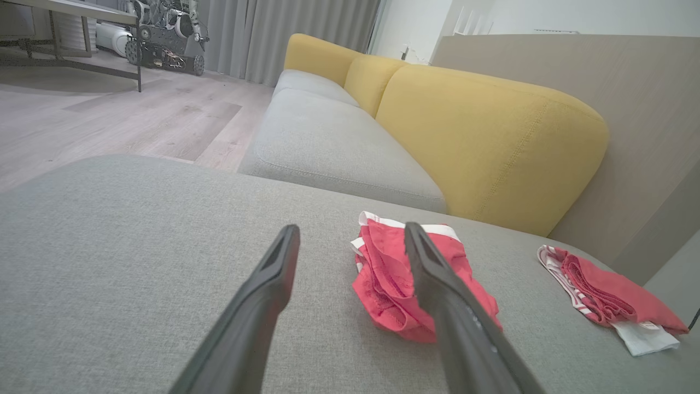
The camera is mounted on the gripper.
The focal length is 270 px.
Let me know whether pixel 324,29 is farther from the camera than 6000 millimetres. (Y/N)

N

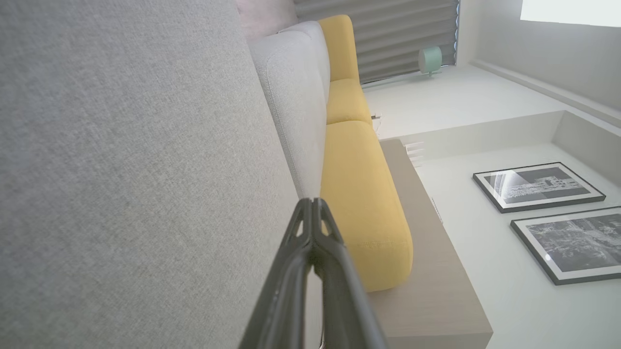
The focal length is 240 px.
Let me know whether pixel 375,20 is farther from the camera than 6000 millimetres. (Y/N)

N

